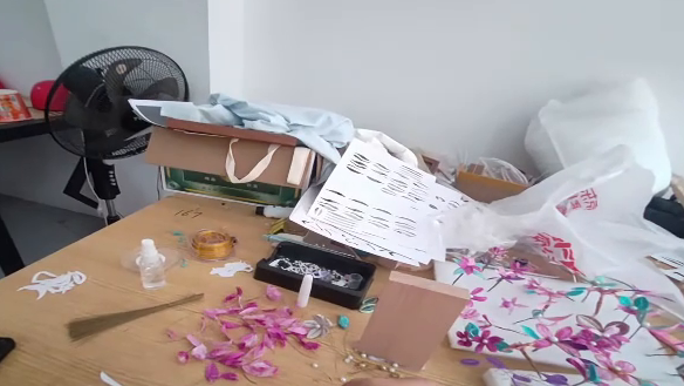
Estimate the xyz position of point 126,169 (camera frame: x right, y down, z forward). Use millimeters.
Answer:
(-699, -103, 1129)

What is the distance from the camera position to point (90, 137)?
1.048 meters

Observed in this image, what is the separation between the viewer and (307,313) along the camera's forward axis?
46.0 centimetres

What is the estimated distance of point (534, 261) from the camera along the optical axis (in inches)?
27.00

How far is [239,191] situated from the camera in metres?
0.751

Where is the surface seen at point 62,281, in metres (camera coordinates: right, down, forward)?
(-0.381, 0.159, 0.442)

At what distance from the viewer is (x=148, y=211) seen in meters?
0.674

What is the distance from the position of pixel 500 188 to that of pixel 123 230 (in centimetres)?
74.6

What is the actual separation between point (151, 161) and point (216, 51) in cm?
51.8

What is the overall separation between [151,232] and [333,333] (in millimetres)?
386

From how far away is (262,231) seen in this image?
2.104 feet

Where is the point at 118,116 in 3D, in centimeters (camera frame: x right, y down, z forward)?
(-56.0, -25.4, 89.2)

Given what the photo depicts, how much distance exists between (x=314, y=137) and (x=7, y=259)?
124.2 cm

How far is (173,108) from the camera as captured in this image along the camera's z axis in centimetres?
60.4

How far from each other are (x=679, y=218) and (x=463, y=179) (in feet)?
1.804

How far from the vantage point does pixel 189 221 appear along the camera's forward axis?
653 millimetres

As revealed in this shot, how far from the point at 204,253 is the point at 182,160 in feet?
0.925

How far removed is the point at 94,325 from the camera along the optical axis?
381 millimetres
